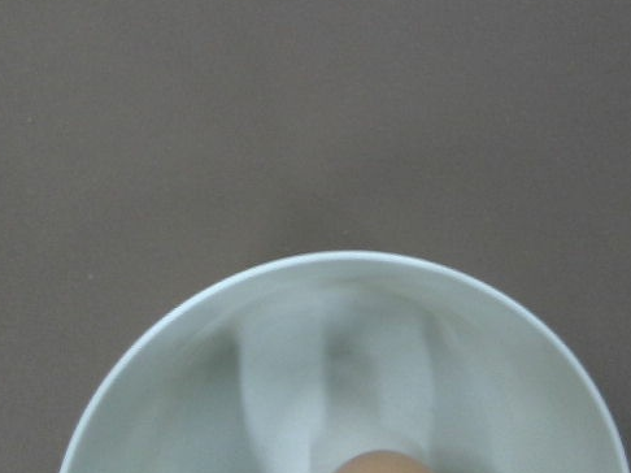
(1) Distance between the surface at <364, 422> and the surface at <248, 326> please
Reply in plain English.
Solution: The 3D distance between the surface at <364, 422> and the surface at <248, 326> comes to 4.1 centimetres.
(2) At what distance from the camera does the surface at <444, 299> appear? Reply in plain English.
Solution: The camera is separated from the surface at <444, 299> by 14.7 centimetres.
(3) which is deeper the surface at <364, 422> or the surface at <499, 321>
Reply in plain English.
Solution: Measured from the camera, the farther of the surface at <364, 422> and the surface at <499, 321> is the surface at <364, 422>.
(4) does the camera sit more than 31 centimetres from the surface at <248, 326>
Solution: nope
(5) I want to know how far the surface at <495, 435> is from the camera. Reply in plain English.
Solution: The surface at <495, 435> is at a depth of 16.2 centimetres.
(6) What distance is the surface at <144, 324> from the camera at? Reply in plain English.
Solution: From the lens, the surface at <144, 324> is about 16.9 centimetres away.
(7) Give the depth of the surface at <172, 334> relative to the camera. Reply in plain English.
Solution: Measured from the camera, the surface at <172, 334> is 13.1 centimetres away.
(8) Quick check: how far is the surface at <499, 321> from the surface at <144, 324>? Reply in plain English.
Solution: The surface at <499, 321> and the surface at <144, 324> sit about 9.4 centimetres from each other.
